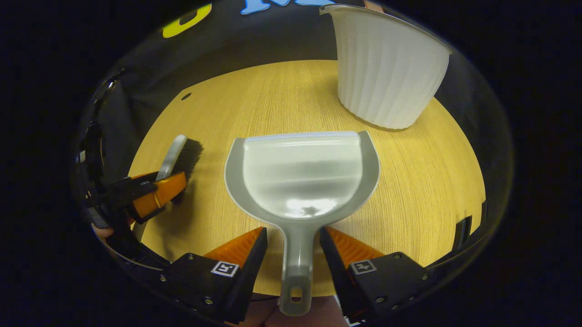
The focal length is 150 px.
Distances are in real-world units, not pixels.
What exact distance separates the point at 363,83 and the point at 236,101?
295mm

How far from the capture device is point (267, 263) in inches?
6.29

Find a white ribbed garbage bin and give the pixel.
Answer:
(386, 68)

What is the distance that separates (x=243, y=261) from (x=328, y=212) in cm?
11.9

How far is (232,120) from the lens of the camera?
0.938 ft

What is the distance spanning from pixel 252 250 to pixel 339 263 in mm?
70

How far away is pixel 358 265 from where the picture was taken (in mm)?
71

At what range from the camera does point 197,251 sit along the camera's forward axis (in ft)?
0.580

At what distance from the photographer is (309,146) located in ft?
0.686

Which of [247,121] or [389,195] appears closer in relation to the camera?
[389,195]

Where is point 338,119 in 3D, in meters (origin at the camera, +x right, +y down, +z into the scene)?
(0.096, -0.123, 0.247)

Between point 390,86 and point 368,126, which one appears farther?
point 368,126

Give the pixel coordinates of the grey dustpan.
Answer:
(302, 175)

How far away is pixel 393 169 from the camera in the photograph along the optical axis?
0.191m

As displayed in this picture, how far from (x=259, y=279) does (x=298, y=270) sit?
0.087 metres

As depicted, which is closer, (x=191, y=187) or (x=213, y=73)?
(x=191, y=187)

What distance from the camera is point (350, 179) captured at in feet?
0.614

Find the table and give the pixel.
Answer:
(432, 181)

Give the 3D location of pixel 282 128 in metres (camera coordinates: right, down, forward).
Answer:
(-0.009, -0.100, 0.253)

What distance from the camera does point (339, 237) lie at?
12.3 cm

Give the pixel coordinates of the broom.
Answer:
(178, 154)
